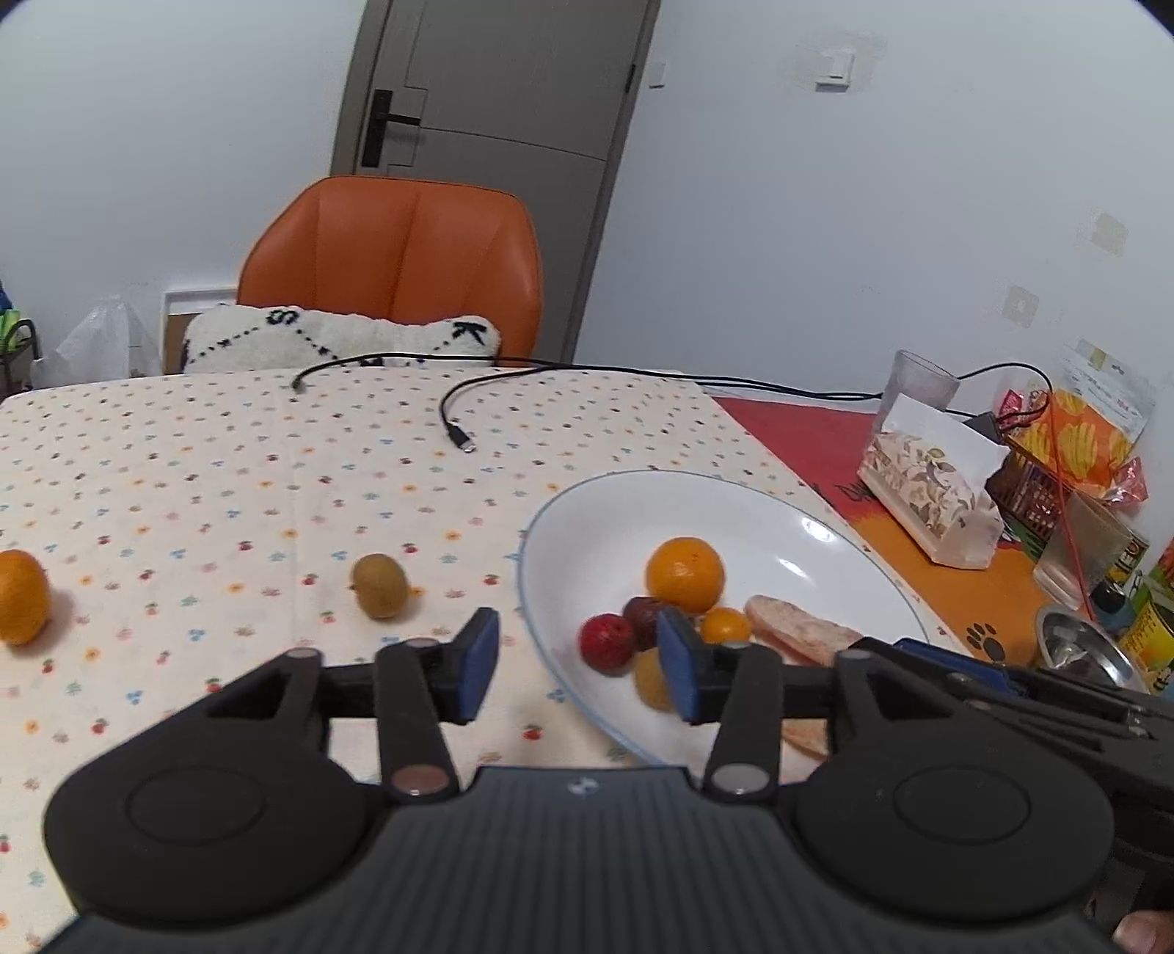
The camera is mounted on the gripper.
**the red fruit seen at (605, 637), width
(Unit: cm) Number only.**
2.3

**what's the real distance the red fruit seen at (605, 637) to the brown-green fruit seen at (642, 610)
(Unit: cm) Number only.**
2.3

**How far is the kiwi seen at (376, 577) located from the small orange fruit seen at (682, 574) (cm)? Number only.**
13.4

